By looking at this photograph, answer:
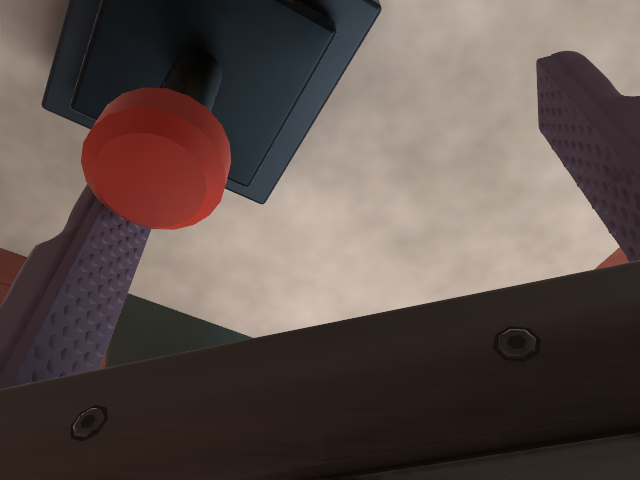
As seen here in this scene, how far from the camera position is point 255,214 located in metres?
0.265

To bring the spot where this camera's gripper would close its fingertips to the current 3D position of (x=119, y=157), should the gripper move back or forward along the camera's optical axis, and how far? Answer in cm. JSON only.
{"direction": "back", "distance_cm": 2.5}

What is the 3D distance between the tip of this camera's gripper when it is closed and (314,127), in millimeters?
89

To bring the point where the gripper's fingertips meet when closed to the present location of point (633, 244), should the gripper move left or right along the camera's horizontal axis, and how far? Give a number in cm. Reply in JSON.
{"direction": "right", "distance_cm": 5.5}

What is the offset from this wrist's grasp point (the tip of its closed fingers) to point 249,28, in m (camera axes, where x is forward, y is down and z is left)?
(0.023, -0.041, 0.024)

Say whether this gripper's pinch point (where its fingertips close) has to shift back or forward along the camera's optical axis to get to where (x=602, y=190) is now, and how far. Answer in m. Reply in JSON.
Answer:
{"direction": "back", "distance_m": 0.042}

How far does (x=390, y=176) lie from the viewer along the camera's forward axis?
0.828 feet

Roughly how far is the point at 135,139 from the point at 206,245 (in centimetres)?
15.6

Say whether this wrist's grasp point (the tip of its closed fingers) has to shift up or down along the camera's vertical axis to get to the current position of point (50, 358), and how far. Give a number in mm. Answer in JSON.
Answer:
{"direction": "down", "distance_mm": 48}

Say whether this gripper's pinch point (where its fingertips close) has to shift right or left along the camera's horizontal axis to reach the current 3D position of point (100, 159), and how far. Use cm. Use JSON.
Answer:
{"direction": "left", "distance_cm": 5.1}

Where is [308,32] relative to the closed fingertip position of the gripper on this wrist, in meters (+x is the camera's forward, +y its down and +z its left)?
(0.024, -0.040, 0.005)

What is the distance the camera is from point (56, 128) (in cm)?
23.6

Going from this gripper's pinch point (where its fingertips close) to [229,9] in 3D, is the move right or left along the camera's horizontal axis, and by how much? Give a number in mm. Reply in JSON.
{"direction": "left", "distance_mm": 29}

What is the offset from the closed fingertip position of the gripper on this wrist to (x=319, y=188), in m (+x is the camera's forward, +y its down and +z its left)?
(0.105, 0.001, 0.002)

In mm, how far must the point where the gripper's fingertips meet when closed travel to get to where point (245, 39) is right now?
52

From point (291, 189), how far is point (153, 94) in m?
0.131

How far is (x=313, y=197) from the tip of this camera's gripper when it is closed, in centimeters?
10.9

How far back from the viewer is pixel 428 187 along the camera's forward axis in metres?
0.256

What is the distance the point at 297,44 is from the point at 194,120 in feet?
0.212

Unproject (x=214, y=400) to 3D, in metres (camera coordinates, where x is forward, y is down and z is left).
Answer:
(0.064, 0.019, 0.012)
